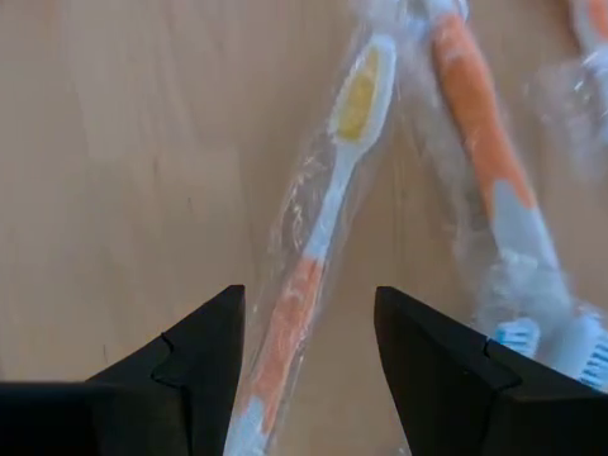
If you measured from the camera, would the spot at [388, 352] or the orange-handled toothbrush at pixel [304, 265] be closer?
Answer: the spot at [388, 352]
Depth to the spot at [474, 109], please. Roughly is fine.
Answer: 5 inches
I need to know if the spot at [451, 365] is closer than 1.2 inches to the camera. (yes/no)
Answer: no
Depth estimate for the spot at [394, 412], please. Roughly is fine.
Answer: 6 inches
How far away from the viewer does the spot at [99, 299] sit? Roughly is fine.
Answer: 5 inches
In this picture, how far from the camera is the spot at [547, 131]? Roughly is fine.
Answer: 5 inches
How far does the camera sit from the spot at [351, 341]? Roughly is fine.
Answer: 5 inches
